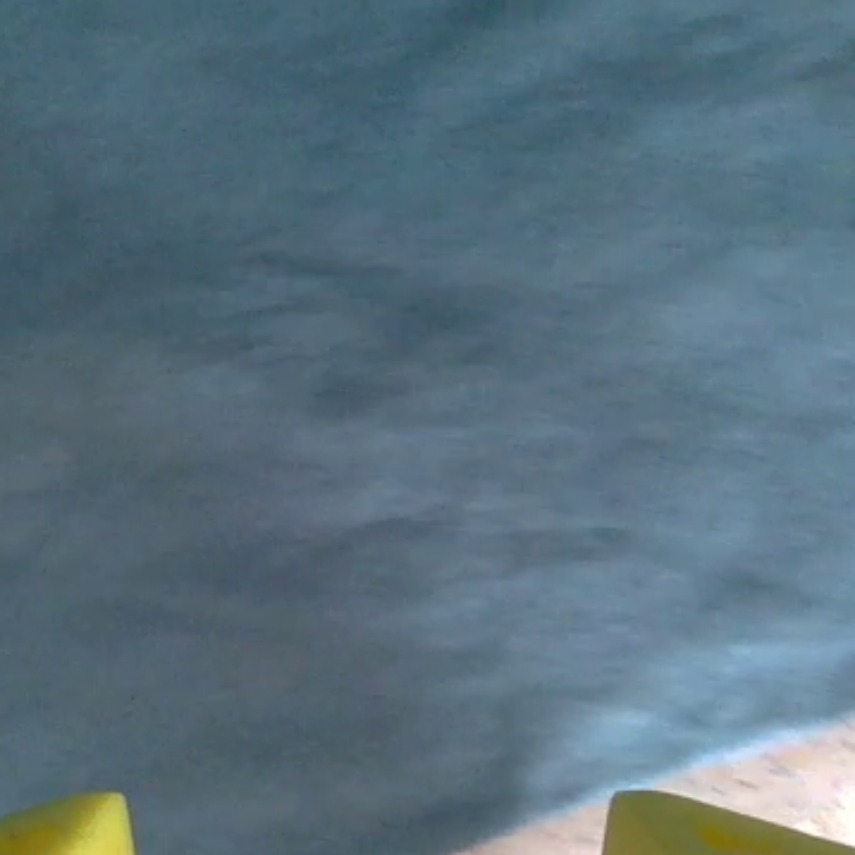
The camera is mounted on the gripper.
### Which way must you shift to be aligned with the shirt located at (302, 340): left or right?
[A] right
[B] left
B

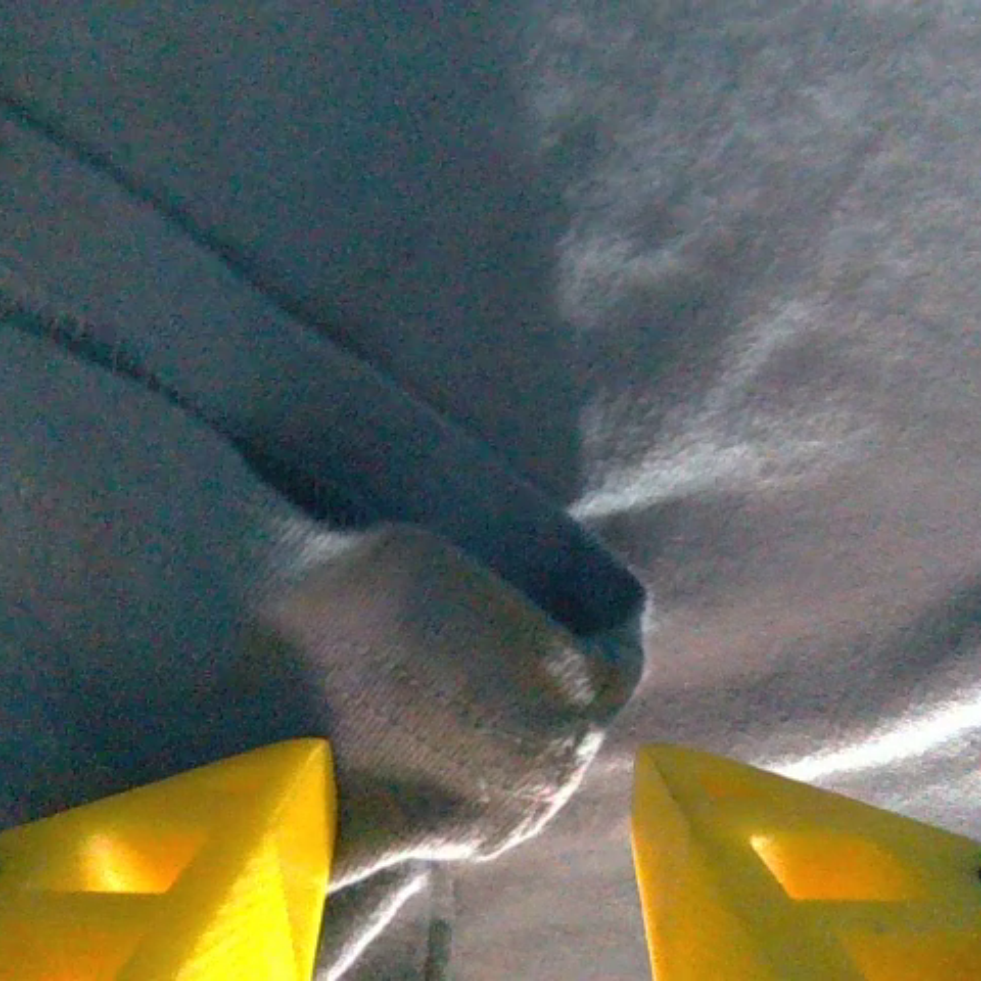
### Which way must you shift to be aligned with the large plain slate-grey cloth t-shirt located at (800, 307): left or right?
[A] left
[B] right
B

